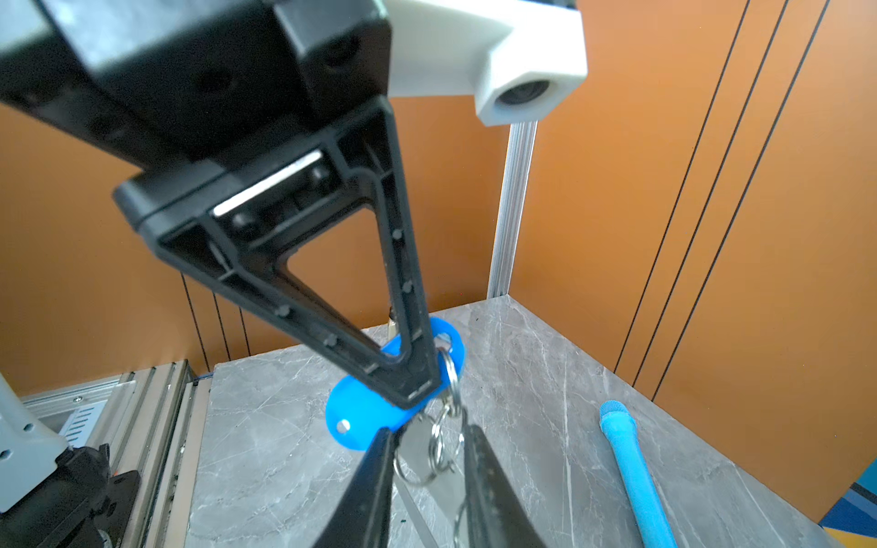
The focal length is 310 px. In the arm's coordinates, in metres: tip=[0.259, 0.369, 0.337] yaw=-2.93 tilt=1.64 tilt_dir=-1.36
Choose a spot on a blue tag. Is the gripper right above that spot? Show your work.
Blue tag: pixel (357, 409)
Spot straight below the gripper: below the image
Error right in the image ≈ -0.021 m
Error up in the image ≈ 0.006 m
Image right, in the arm's axes = (cos(yaw), sin(yaw)) = (cos(-2.93), sin(-2.93)) = (-0.978, -0.210)
Image up, in the arm's axes = (-sin(yaw), cos(yaw)) = (0.210, -0.978)
Move = error right * image right + error up * image up = -0.021 * (-0.978, -0.210) + 0.006 * (0.210, -0.978) = (0.022, -0.001) m
New position = tip + move = (0.259, 0.369) + (0.022, -0.001) = (0.281, 0.368) m
Length of the move = sqrt(0.022^2 + (-0.001)^2) = 0.022 m
Lined up (within 0.02 m)? 0.022 >= 0.02, so no
